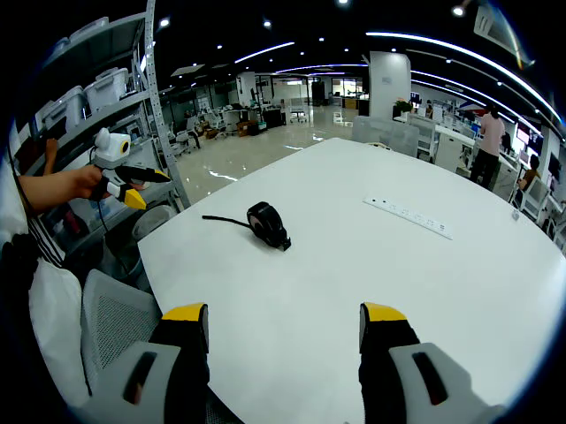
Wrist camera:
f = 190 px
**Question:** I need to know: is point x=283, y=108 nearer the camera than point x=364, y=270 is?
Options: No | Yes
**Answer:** No

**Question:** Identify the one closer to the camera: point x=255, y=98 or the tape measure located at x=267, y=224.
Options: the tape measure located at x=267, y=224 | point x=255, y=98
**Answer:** the tape measure located at x=267, y=224

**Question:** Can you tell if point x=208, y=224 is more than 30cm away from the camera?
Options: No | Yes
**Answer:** Yes

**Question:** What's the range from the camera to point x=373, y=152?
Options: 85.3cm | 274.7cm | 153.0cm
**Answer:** 85.3cm

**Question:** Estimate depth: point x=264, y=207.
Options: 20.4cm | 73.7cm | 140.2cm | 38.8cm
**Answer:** 38.8cm

